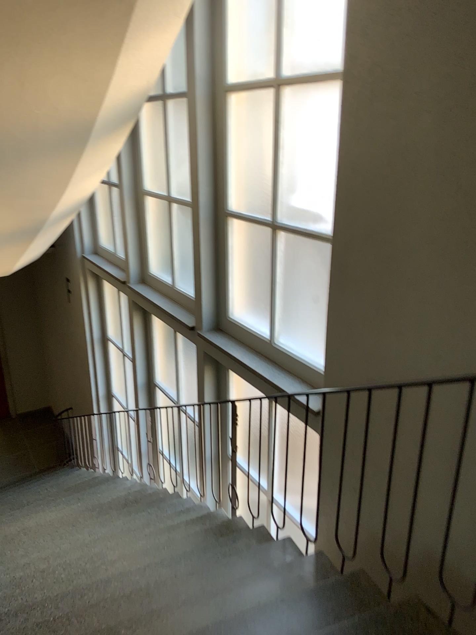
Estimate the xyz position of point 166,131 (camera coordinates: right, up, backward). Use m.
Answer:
(-0.63, 1.59, -4.68)

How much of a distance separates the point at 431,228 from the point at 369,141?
50 cm

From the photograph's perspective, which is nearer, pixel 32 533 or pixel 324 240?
pixel 324 240

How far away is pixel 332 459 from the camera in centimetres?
256

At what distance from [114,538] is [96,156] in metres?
2.86

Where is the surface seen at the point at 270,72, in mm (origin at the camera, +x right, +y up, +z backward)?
(209, 1500, -3303)

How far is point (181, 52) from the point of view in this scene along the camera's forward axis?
4.02 m

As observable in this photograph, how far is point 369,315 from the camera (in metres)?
2.48

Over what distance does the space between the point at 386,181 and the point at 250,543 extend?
83.0 inches

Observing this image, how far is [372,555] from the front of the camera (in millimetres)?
2482

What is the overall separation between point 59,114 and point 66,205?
65.8 inches

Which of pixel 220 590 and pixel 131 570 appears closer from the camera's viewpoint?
pixel 220 590

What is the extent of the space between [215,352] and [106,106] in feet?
6.43

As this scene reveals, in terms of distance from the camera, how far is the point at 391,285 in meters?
2.34

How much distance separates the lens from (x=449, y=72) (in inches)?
75.1

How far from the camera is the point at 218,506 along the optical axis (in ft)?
12.6

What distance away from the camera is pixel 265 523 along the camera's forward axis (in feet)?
10.6

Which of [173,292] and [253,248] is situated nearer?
[253,248]

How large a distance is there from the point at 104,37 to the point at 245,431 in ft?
7.84

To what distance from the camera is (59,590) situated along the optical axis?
8.96ft

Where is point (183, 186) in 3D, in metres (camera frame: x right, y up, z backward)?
(-0.47, 1.09, -4.61)

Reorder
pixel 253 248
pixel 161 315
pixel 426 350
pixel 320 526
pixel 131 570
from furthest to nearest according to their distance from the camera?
1. pixel 161 315
2. pixel 253 248
3. pixel 131 570
4. pixel 320 526
5. pixel 426 350

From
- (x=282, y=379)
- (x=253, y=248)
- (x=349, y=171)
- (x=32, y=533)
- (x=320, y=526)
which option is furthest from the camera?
(x=32, y=533)
